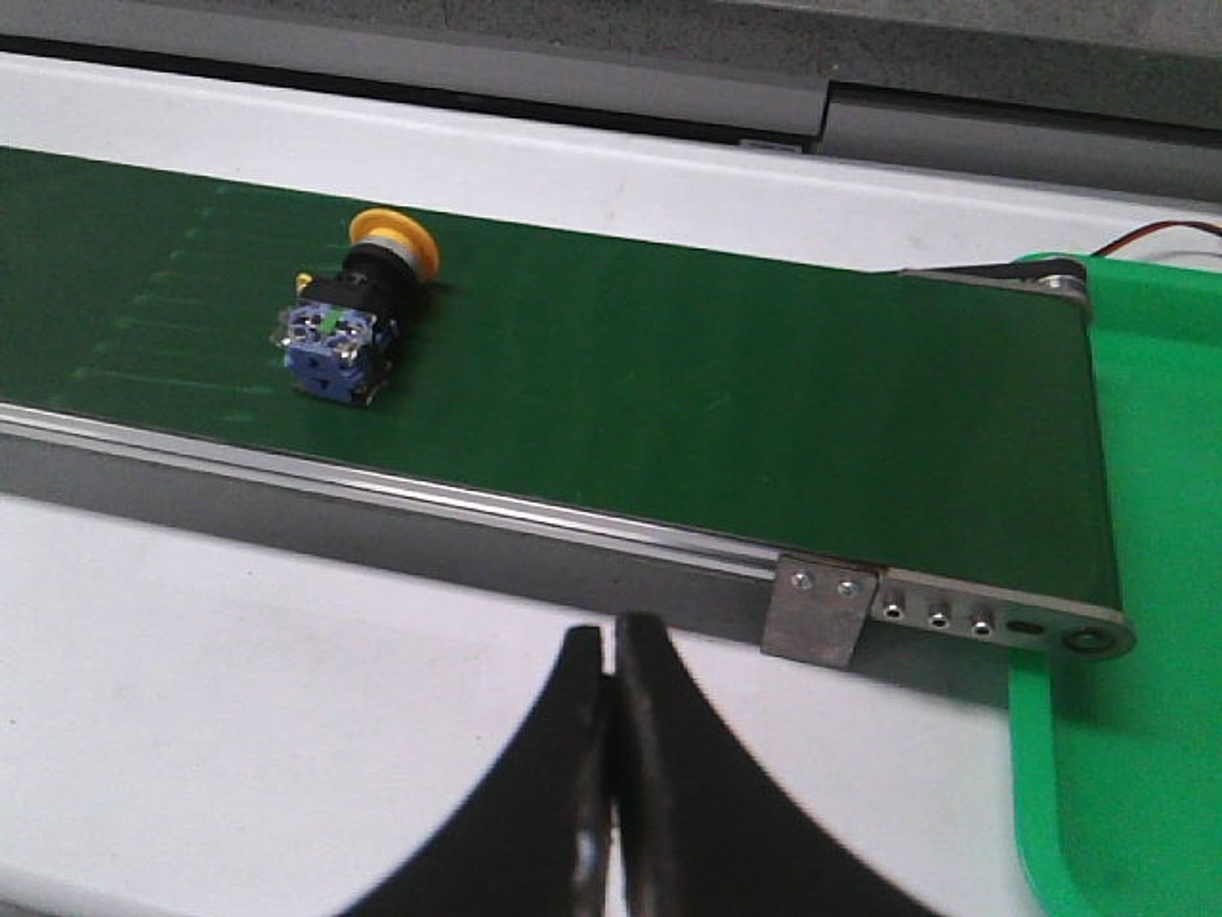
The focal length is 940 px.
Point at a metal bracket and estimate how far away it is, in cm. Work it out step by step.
Position in the image: (827, 608)
Endpoints: (771, 601), (864, 622)
Size in pixels = √((864 - 771)² + (622 - 601)²) = 95 px
True size ≈ 3.3 cm
Depth = focal length · true size / size in pixels = 940 · 3.3 / 95 = 32.7 cm
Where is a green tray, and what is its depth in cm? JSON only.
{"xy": [1144, 574], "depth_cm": 38.6}
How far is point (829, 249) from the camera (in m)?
0.515
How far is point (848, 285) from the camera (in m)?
0.395
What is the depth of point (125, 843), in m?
0.322
